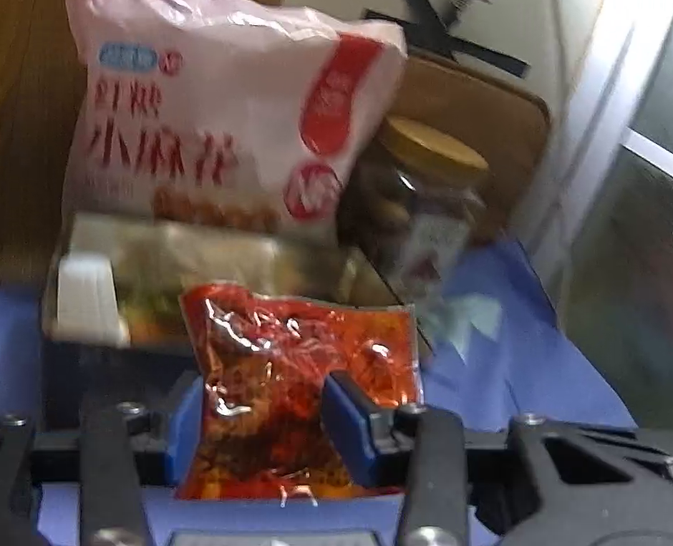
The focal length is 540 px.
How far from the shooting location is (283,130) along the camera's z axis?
34.0 centimetres

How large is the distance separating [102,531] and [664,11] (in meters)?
0.686

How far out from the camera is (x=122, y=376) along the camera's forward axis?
22.2 centimetres

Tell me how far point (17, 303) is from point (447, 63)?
1.336ft

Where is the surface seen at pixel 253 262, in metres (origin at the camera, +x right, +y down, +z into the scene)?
(-0.053, -0.006, 0.341)

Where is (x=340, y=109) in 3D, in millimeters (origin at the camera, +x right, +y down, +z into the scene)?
(4, -115, 364)

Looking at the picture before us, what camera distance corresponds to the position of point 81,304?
23.4 cm

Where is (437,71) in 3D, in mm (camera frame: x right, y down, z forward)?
(93, -179, 449)

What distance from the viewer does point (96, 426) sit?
0.087 metres

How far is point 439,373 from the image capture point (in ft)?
1.379

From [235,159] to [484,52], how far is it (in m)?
0.298

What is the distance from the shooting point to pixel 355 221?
16.98 inches

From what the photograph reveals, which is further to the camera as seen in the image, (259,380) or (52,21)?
(52,21)

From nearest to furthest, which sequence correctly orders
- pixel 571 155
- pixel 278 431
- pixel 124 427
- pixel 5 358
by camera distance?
pixel 124 427, pixel 278 431, pixel 5 358, pixel 571 155

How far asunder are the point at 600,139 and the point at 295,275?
0.442 meters

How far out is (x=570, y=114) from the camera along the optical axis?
0.598 m

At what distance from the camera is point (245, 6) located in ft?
1.026

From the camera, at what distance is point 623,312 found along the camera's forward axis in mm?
564

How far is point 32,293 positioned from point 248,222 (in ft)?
0.551

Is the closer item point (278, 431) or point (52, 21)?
point (278, 431)

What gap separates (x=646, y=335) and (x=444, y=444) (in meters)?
0.570

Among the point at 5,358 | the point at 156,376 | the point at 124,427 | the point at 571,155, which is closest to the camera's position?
the point at 124,427

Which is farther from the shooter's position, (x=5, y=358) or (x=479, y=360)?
(x=479, y=360)
